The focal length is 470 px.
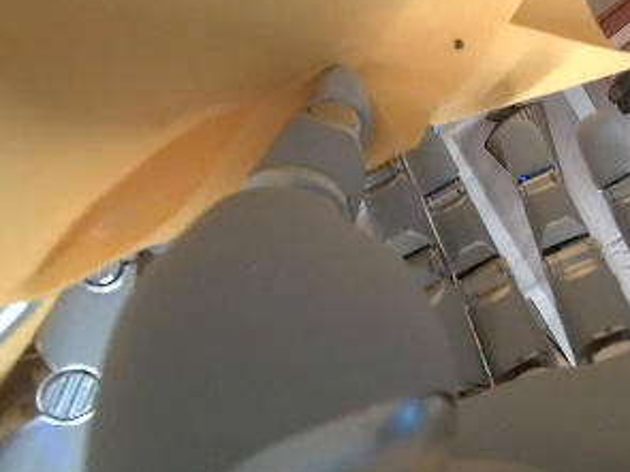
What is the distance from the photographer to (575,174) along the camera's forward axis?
44.8cm

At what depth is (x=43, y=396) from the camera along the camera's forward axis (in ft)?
0.472

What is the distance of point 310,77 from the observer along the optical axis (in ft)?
0.449

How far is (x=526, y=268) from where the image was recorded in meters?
0.497
